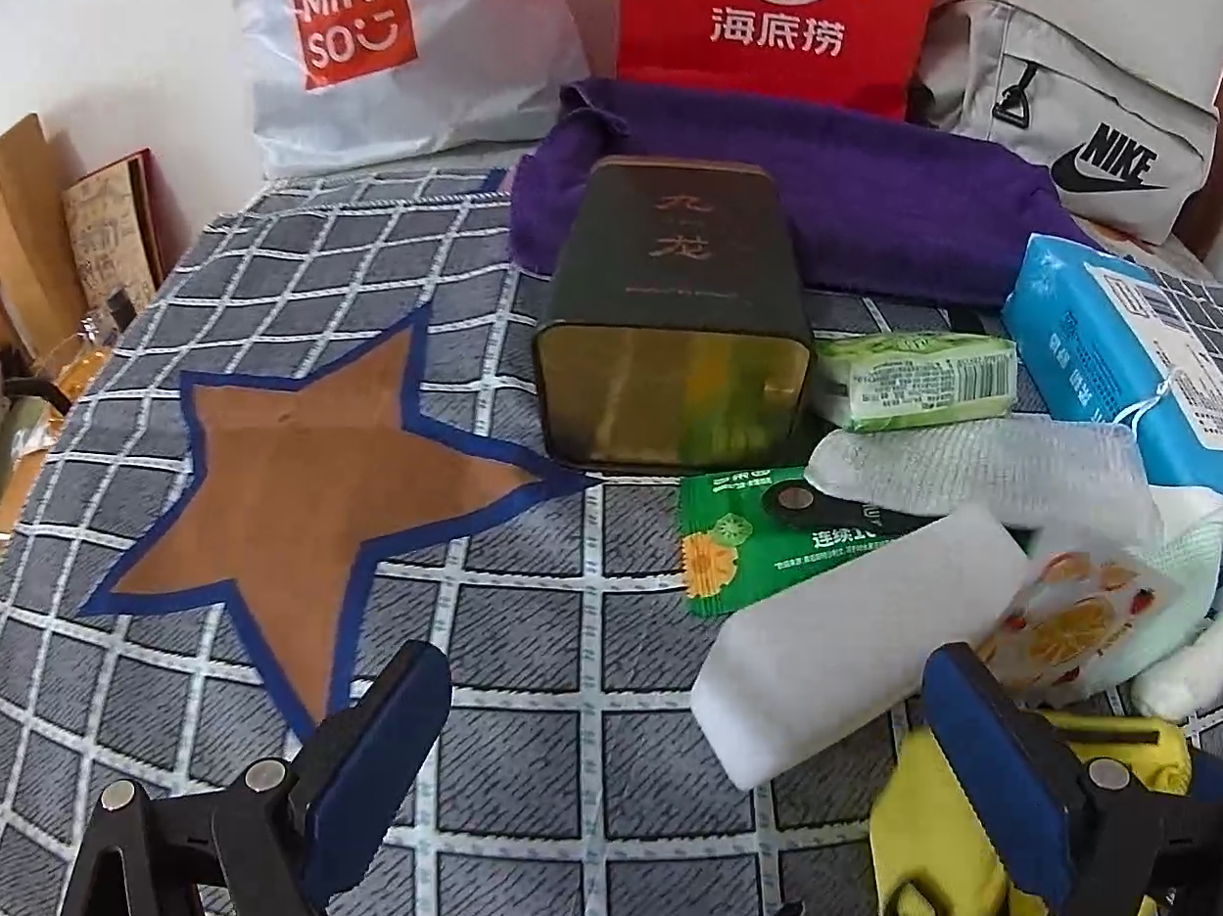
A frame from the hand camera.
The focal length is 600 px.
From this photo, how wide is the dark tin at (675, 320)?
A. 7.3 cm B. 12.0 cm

A

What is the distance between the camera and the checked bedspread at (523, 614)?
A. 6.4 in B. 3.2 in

A

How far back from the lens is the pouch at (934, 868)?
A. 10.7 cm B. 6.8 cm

A

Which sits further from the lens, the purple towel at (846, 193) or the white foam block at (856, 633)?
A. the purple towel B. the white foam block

A

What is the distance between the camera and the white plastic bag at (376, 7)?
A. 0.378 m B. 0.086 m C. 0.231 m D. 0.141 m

C

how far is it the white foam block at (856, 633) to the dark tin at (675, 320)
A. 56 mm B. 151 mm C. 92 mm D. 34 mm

C

